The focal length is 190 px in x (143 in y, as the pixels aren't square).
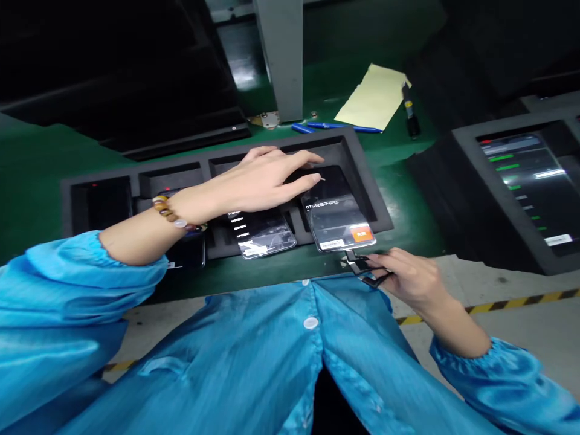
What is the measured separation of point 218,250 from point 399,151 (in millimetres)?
363

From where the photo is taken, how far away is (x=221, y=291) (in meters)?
0.297

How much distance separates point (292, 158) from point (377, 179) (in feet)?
0.576

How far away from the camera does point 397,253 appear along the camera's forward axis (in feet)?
0.743

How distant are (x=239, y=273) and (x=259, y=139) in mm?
304

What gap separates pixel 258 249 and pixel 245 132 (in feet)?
0.851

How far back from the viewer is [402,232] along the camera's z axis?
0.962ft

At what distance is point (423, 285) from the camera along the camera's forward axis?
206mm

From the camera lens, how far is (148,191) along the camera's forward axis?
0.316 m

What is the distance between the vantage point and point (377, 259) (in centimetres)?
21.9

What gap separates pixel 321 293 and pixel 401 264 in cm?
17.5

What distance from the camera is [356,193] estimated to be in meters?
0.273

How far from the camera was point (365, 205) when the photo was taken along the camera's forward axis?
0.265m

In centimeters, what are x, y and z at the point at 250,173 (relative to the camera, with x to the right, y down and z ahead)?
(-4.3, -6.4, 20.3)

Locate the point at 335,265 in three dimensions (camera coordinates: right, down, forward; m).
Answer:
(0.069, 0.097, 0.285)

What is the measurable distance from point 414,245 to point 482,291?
1222mm

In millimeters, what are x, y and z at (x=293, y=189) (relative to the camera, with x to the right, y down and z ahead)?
(5, -42, 212)

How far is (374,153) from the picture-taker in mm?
323

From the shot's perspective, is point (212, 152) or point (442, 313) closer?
point (442, 313)
